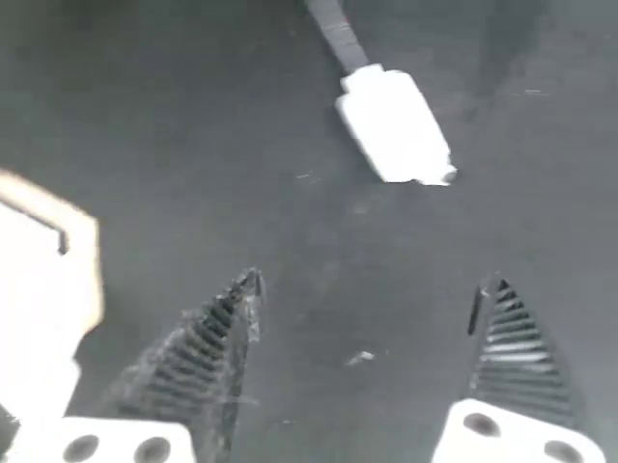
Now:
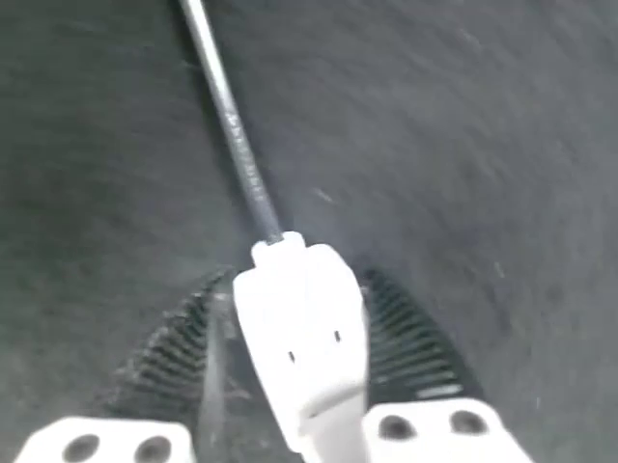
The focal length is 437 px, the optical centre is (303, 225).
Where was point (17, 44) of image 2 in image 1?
out of view
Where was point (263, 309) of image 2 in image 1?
[360, 137]
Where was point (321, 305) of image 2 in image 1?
[387, 138]
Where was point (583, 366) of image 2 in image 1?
[495, 207]
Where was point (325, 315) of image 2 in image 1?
[389, 144]
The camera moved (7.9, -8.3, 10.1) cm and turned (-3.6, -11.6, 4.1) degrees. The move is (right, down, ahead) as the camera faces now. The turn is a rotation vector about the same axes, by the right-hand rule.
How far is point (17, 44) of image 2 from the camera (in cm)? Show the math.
Match in image 1: out of view, so can't triangulate
Depth by eye ≈ 9.3 cm
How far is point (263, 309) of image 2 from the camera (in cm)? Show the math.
Match in image 1: (360, 137)
Lens distortion: small
With the camera's turn undone = (360, 137) rotated by (3.6, 11.6, -4.1) degrees = (447, 96)
Disparity in y = 96 - 309 = -213 px
Pixels from centre = 96 - 225 = -129 px
Depth = (focal length * move down - pixels from centre * move ahead) / disparity = (437 * (-8.3) - (-129) * 10.1) / (-213) = (-3627.1 - (-1302.9)) / (-213) = -2324.2 / (-213) = 10.9 cm
